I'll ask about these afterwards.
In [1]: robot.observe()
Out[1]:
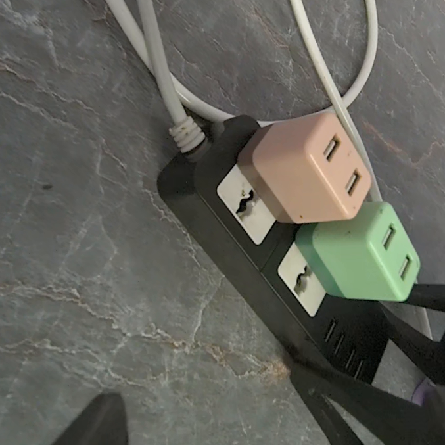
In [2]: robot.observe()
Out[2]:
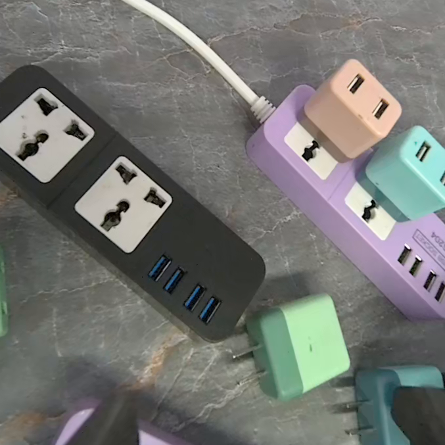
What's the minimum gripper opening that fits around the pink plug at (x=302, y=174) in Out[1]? It's about 48 mm across.
